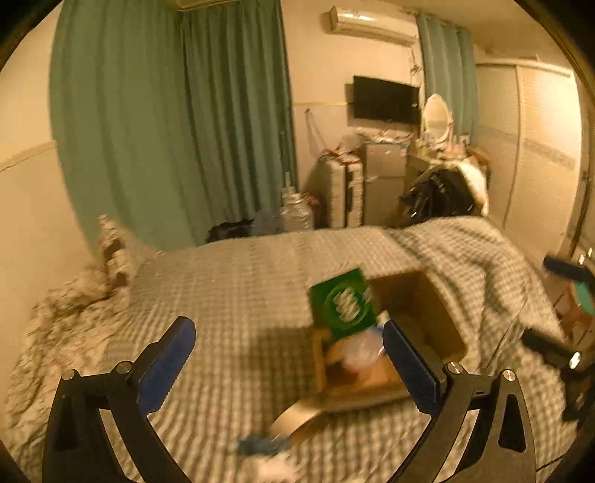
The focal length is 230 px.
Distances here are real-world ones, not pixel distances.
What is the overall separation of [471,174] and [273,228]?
4.944 feet

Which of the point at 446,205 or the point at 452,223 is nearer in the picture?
the point at 452,223

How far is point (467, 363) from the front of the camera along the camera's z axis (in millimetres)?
300

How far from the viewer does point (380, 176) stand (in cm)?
177.0

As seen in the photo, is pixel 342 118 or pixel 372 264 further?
pixel 342 118

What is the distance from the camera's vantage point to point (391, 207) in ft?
6.296

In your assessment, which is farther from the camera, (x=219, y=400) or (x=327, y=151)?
(x=327, y=151)

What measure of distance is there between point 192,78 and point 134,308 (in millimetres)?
2092

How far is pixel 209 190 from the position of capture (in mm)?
2116

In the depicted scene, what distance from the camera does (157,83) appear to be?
1.021 metres

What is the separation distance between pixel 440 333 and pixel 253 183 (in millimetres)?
2142

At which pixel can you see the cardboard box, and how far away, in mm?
(427, 319), 353 mm

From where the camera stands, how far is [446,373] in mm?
61

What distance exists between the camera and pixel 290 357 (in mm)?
383

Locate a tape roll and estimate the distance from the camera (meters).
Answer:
(297, 422), 0.233 meters

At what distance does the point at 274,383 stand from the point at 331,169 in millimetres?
1678

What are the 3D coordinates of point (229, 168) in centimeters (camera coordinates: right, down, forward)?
(-57.1, -83.3, 206.7)

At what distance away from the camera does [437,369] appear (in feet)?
0.207

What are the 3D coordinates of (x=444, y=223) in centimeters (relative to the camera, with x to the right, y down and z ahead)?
(54.5, -10.6, 66.3)
